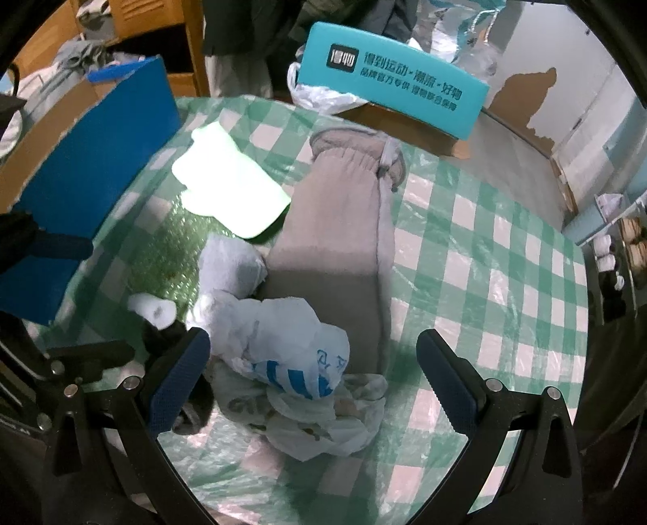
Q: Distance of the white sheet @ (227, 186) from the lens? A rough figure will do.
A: 20cm.
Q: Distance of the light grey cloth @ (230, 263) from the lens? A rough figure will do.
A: 16cm.
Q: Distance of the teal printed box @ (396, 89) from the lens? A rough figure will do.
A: 35cm.
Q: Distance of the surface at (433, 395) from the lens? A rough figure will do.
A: 17cm.
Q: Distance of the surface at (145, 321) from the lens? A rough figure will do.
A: 15cm.
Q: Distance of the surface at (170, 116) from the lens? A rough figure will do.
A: 23cm.
